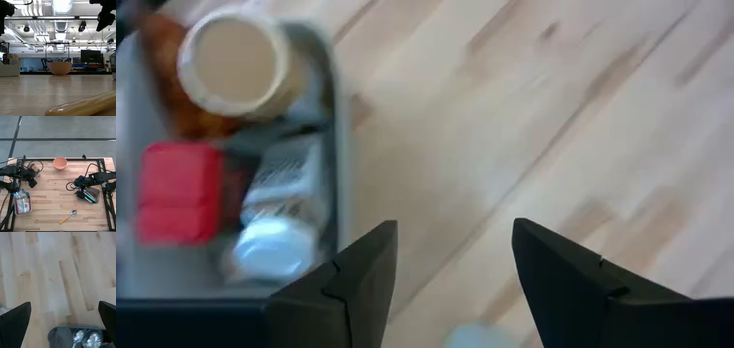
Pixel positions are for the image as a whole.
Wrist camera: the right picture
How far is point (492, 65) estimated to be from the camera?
0.29m

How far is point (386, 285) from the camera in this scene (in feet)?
0.29

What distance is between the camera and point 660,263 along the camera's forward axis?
290 millimetres

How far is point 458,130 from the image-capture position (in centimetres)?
28.9

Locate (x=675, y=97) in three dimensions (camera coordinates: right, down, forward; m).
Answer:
(0.234, -0.075, 0.293)

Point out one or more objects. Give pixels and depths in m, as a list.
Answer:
- white bottle (272, 244): 0.183 m
- red box (178, 190): 0.199 m
- round tan lid (230, 62): 0.169 m

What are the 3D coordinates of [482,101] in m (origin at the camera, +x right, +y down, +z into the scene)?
(0.051, -0.070, 0.289)

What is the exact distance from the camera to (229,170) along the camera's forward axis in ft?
0.72

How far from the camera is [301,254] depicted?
0.19 metres

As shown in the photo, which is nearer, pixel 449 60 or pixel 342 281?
pixel 342 281

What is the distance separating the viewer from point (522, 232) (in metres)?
0.10

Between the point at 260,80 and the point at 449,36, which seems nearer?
the point at 260,80

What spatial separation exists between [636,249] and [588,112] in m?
0.14

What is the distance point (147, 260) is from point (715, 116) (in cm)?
48.6

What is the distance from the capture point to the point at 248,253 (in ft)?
0.60

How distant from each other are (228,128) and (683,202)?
40.0 cm

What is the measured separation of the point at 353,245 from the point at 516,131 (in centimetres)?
23.8

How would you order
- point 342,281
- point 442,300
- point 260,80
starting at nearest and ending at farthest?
point 342,281
point 260,80
point 442,300
